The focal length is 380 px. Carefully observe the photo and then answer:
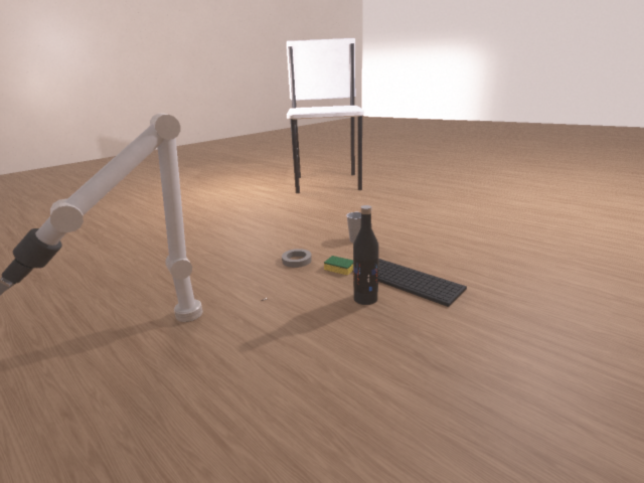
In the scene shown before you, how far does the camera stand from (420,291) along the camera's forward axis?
1177 mm

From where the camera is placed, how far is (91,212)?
2.101 m

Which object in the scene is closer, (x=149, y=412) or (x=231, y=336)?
(x=149, y=412)

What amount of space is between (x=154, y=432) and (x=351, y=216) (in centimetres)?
106.7

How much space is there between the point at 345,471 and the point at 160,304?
796 millimetres

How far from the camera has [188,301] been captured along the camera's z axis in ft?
3.594

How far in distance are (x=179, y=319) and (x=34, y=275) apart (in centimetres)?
75.1

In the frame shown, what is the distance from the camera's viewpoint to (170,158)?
0.945 meters

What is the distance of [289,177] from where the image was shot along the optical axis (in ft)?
8.708

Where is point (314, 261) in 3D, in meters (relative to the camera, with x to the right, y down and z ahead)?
(-0.029, 0.075, 1.434)

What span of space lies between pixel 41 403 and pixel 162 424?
1.002 ft

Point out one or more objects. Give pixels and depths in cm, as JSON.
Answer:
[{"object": "bottle", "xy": [365, 262], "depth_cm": 108.7}, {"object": "keyboard", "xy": [420, 283], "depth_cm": 122.1}, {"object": "sponge", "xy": [338, 265], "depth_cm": 132.6}]

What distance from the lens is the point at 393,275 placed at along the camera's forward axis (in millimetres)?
1277

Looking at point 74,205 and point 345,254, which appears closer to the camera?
point 74,205

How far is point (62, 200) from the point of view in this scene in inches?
32.61

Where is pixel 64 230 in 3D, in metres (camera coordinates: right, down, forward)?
(-0.550, -0.023, 0.805)

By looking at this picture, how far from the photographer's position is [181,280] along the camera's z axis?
106.3 cm
